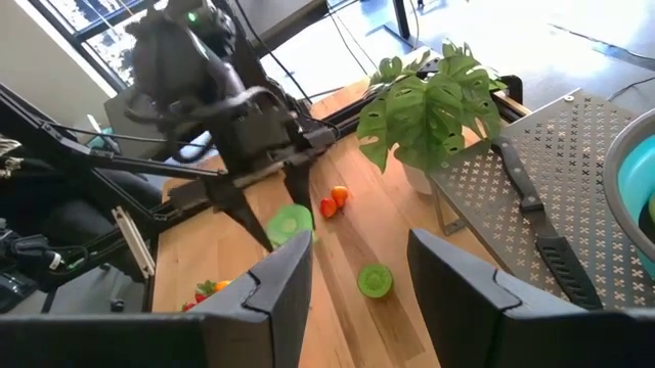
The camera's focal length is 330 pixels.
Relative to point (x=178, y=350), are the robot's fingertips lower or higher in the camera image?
higher
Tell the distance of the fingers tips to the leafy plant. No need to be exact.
30 cm
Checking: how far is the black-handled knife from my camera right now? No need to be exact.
29 cm
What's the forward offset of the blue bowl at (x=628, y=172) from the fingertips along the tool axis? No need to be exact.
14 cm
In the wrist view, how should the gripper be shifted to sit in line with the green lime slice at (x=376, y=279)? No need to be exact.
4 cm to the right, 22 cm down
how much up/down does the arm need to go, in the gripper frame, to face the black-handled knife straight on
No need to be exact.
10 cm down
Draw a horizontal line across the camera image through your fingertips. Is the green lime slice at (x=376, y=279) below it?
yes
